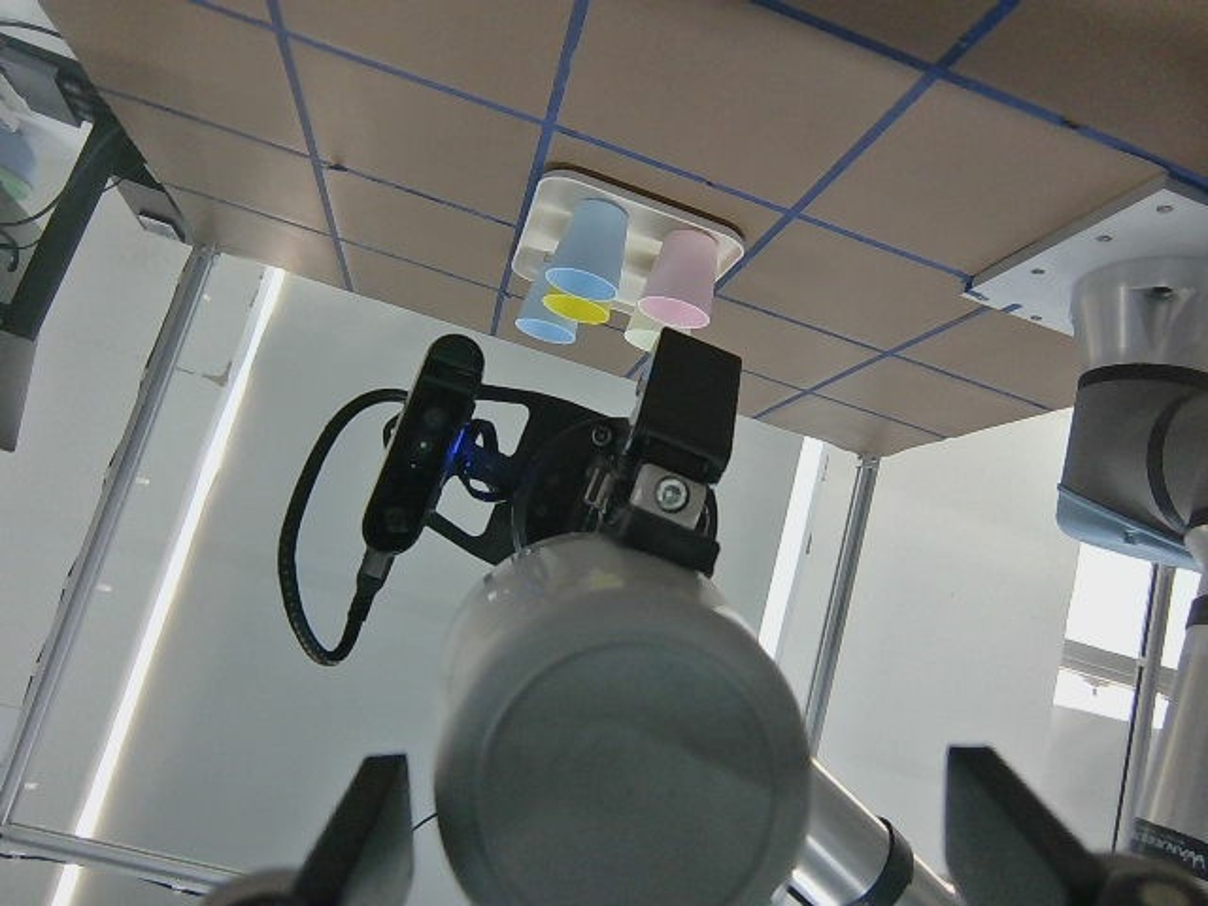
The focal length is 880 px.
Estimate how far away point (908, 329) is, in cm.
100.2
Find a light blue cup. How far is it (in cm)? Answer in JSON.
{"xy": [586, 268], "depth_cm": 86.0}
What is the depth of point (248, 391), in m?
2.455
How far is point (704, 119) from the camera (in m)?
0.707
